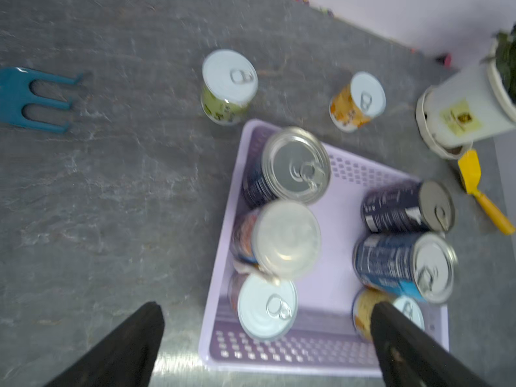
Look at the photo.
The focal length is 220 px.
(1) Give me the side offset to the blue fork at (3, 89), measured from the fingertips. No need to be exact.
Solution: 31 centimeters left
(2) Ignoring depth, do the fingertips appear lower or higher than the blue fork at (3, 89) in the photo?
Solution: lower
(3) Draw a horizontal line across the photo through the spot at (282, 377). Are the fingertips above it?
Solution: yes
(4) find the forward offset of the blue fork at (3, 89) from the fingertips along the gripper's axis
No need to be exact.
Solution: about 22 centimeters
